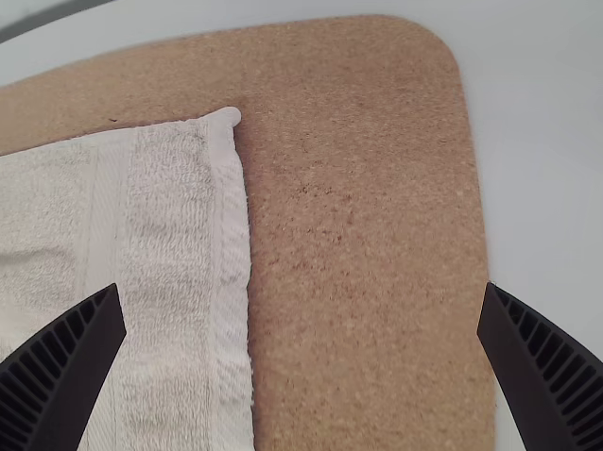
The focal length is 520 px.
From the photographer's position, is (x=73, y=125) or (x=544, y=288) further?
(x=73, y=125)

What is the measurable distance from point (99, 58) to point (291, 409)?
239 millimetres

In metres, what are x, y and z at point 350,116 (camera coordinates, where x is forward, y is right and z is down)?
(0.246, 0.023, -0.053)

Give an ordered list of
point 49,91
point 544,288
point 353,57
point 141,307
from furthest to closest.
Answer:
point 49,91 > point 353,57 > point 141,307 > point 544,288

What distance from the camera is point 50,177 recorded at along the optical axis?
26.6cm

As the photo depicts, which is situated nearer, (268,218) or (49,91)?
(268,218)

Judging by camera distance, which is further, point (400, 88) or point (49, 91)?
point (49, 91)

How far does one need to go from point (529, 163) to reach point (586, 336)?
3.41 inches

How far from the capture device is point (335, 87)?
253 millimetres

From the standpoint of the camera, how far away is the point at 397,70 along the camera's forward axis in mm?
251

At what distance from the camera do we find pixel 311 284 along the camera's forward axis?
22.2cm

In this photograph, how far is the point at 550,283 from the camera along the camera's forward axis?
0.205m

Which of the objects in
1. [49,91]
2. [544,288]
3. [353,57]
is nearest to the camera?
[544,288]

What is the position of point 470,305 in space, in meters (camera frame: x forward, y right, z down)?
(0.207, 0.071, 0.033)

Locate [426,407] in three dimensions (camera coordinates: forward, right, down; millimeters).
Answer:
(197, 51, 75)

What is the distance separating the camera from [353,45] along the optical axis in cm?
26.1

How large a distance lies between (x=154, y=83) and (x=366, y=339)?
0.181 meters

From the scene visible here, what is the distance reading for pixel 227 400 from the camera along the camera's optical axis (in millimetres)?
211

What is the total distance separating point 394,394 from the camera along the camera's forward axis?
20.1cm

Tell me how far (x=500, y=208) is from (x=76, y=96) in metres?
0.249

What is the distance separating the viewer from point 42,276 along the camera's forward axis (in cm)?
24.7

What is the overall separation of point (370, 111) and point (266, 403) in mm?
144

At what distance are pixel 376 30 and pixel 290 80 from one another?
56mm
